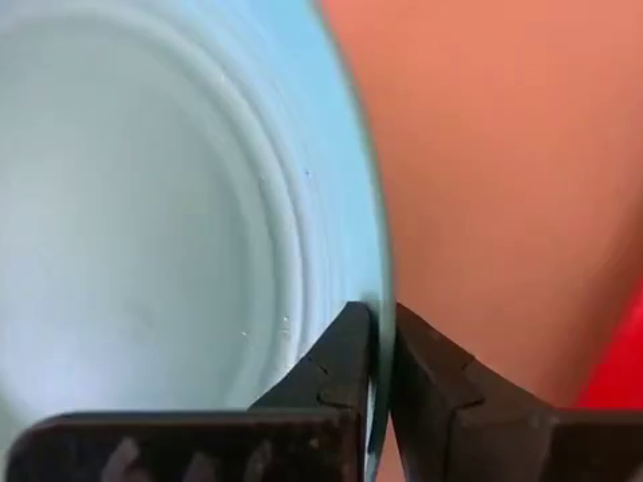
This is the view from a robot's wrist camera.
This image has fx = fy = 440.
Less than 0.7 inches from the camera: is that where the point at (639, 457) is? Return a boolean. false
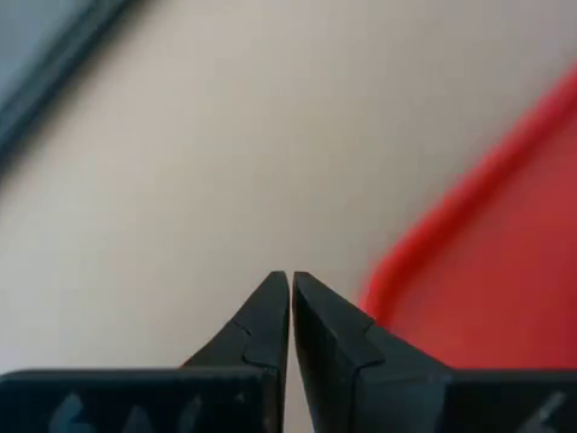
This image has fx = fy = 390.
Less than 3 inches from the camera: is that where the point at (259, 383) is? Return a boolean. true
